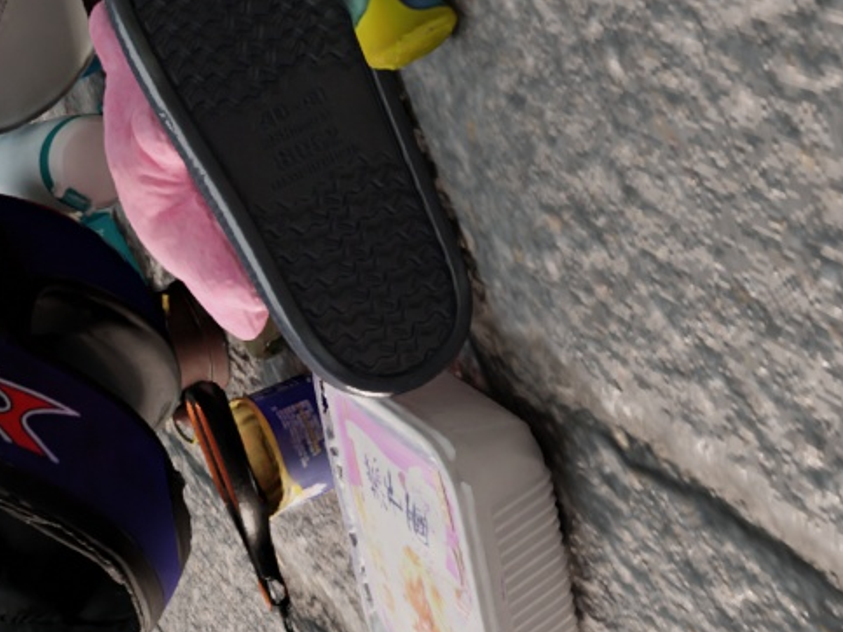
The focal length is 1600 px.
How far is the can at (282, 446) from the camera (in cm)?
96.6
